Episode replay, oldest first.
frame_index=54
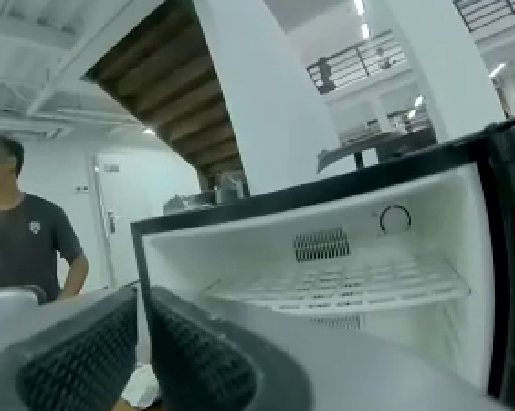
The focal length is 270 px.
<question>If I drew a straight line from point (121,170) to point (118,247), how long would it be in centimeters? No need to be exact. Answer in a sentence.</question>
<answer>Measured in 3D, the distance from point (121,170) to point (118,247) is 117 cm.</answer>
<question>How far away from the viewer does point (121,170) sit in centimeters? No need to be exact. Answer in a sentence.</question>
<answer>From the viewpoint of this photo, point (121,170) is 376 cm away.</answer>
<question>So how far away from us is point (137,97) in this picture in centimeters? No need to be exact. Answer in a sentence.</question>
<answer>The distance between the camera and point (137,97) comes out to 250 cm.</answer>
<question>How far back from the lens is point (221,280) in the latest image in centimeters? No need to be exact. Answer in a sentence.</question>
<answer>The range from the camera to point (221,280) in the latest image is 52 cm.</answer>
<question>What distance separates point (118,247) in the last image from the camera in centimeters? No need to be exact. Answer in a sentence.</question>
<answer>The camera sees point (118,247) in the last image at a depth of 362 cm.</answer>
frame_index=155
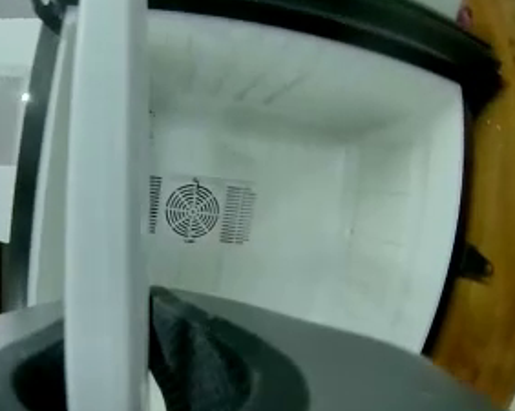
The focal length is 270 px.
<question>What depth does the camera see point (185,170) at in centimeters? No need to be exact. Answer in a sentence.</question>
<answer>Point (185,170) lies at roughly 41 cm from the camera.</answer>
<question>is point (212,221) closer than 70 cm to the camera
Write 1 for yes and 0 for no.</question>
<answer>1</answer>
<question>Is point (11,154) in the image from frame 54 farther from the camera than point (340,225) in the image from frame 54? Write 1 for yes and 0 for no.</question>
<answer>1</answer>
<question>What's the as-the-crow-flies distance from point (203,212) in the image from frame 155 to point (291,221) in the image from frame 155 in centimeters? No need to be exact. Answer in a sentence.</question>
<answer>The real-world distance between point (203,212) in the image from frame 155 and point (291,221) in the image from frame 155 is approximately 15 cm.</answer>
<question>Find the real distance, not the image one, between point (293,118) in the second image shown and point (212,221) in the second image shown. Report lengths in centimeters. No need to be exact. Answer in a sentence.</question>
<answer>The distance from point (293,118) in the second image shown to point (212,221) in the second image shown is 21 cm.</answer>
